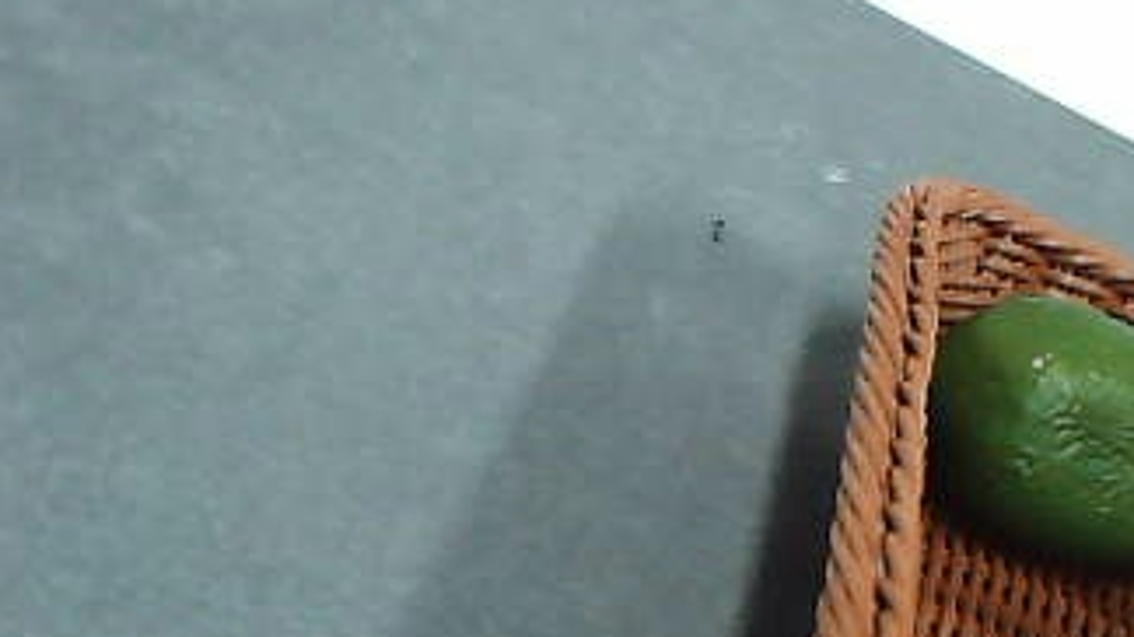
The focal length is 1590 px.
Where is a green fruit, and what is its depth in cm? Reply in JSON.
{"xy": [1083, 439], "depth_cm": 35.1}
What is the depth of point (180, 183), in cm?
36.7
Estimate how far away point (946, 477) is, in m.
0.363
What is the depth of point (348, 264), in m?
0.373
